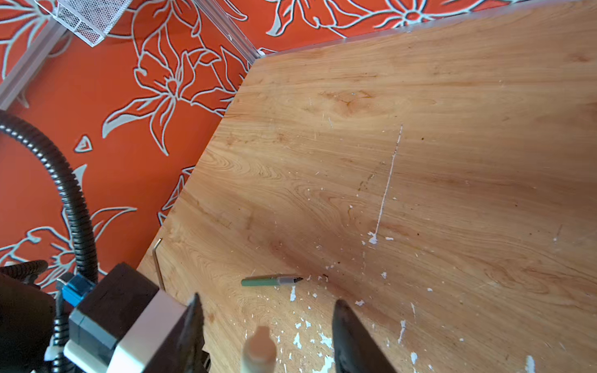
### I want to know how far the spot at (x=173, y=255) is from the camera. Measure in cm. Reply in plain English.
As far as I can tell, the spot at (x=173, y=255) is 63.7 cm from the camera.

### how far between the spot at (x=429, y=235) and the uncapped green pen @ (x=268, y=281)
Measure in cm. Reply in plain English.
The uncapped green pen @ (x=268, y=281) lies at a distance from the spot at (x=429, y=235) of about 24.1 cm.

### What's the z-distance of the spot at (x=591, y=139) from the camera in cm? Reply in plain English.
From the viewpoint of this photo, the spot at (x=591, y=139) is 30.9 cm away.

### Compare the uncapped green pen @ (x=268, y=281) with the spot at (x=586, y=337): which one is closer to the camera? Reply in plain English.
Comparing the uncapped green pen @ (x=268, y=281) with the spot at (x=586, y=337), the nearer to the camera is the spot at (x=586, y=337).

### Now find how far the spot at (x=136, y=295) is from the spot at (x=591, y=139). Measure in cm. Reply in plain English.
The 3D distance between the spot at (x=591, y=139) and the spot at (x=136, y=295) comes to 42.2 cm.

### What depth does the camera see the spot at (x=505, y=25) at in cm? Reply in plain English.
The depth of the spot at (x=505, y=25) is 40.9 cm.

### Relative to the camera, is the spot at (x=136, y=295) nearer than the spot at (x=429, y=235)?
Yes

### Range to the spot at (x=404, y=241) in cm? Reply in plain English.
The spot at (x=404, y=241) appears at a camera distance of 36.8 cm.

